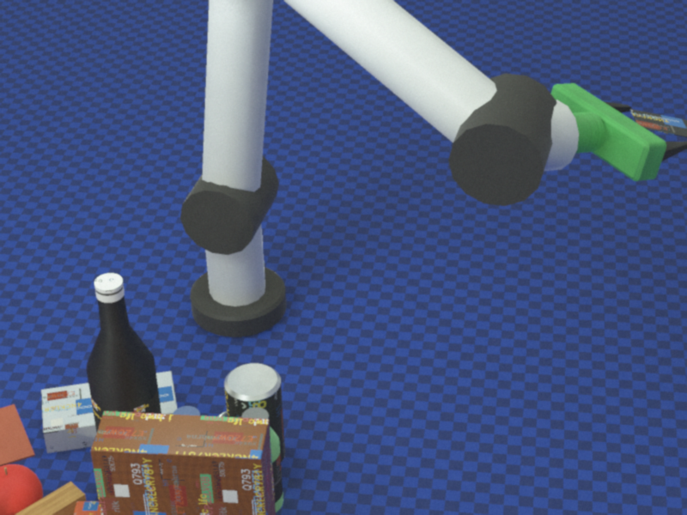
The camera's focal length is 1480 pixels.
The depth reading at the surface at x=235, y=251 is 1.90 m.
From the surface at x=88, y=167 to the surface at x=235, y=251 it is 0.52 m.
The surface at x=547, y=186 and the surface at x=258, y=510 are 0.93 m apart.
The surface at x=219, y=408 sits 1.86 m from the camera.
